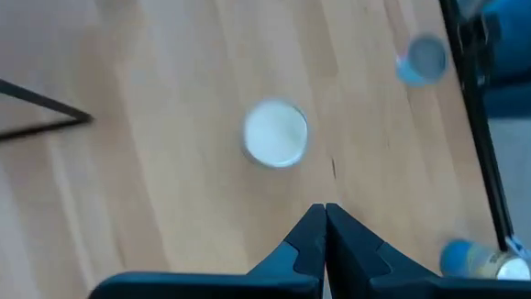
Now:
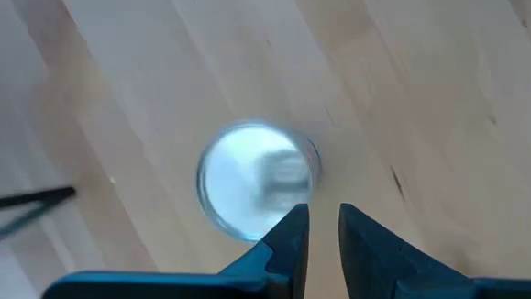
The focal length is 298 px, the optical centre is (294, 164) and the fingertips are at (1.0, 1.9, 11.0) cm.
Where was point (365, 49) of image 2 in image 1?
[332, 84]
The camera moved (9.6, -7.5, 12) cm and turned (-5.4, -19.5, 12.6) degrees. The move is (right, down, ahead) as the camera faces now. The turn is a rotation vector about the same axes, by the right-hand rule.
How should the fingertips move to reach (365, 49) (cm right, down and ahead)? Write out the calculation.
Same point in image 1: (332, 84)
Lens distortion: small
With the camera's turn undone = (332, 84) rotated by (5.4, 19.5, -12.6) degrees = (421, 24)
Shift in x = 421 - 365 = 56 px
Pixels from centre = 421 - 294 = 127 px
Depth = (focal length * move right - pixels from centre * move ahead) / shift = (298 * 9.6 - 127 * 12) / 56 = (2860.8 - 1524) / 56 = 1336.8 / 56 = 23.9 cm
Right of the camera = (x - centre x) * depth / focal length = (365 - 294) * 23.9 / 298 = 5.7 cm
Down from the camera = (y - centre y) * depth / focal length = (49 - 164) * 23.9 / 298 = -9.2 cm
From the fingertips = (right, down, depth) - fingertips = (5.7, -9.2, 23.9) - (1.0, 1.9, 11.0) = (4.7, -11.1, 12.9) cm
Is that point where the fingertips would close? no
